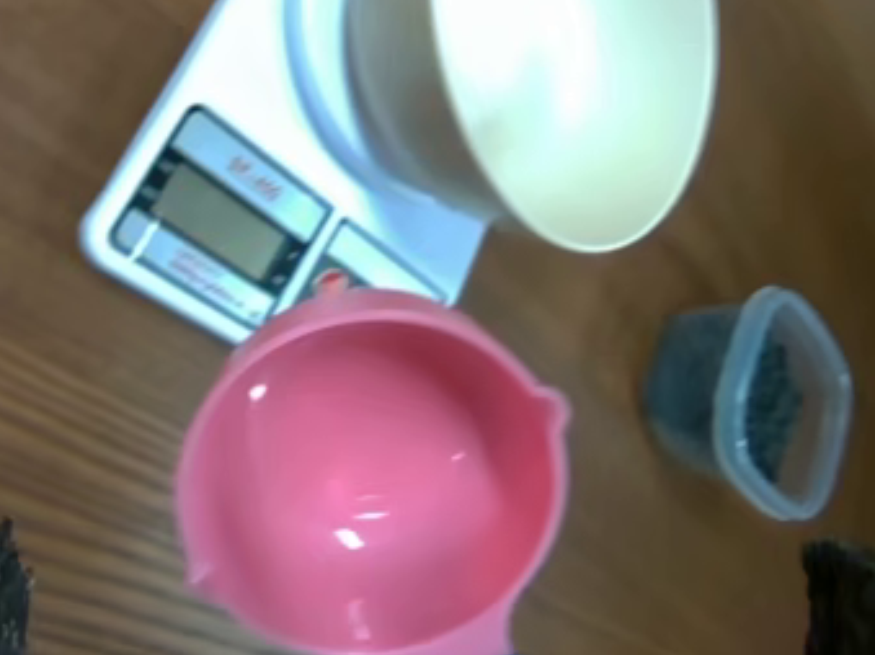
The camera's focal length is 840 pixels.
How much is the distance from the small white scale @ (251, 210) to the pink scoop @ (370, 468)? I need it in cm. Round it.
=> 14
The pink scoop @ (370, 468) — how wide is it in reality? I need it in cm. Round it.
=> 7
Give the depth of the small white scale @ (251, 210) relative to the camera. I need it in cm. Round it.
=> 30
How far into the scene is the pink scoop @ (370, 468), counting from the camera? I need it in cm. Round it.
=> 18
